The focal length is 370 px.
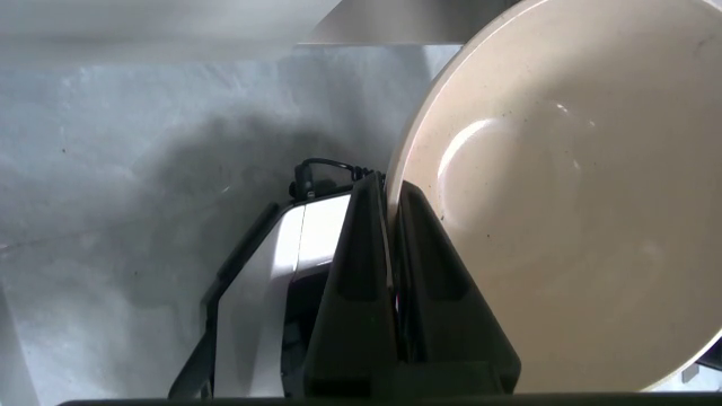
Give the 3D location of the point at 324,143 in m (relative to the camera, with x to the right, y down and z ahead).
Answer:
(-0.069, -0.129, 0.736)

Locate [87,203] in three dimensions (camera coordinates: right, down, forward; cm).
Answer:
(-41.9, -0.7, 56.3)

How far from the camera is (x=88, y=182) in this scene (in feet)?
1.837

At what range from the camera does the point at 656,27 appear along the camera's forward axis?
0.423 ft

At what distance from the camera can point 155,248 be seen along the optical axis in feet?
2.029

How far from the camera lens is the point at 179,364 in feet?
2.199

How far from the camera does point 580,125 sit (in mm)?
162

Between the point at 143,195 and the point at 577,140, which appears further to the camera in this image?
the point at 143,195

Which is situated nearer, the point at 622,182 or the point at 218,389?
the point at 622,182

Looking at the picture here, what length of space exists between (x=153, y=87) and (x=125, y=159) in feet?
0.407

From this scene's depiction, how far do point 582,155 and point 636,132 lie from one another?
0.072 feet

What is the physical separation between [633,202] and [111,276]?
0.688 m

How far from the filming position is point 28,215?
0.530m

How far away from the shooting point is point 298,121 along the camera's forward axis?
2.313 feet

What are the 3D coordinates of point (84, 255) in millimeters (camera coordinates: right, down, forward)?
(-429, 74, 569)

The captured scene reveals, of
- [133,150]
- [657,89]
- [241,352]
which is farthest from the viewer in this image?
[133,150]

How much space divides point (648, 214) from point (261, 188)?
0.614m

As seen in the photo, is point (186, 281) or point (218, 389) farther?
point (186, 281)

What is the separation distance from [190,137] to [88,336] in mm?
365

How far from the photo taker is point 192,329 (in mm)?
671

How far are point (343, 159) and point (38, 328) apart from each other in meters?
0.575

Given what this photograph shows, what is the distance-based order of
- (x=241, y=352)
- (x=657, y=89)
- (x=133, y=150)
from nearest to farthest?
(x=657, y=89), (x=241, y=352), (x=133, y=150)

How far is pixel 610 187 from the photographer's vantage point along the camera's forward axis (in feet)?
0.545
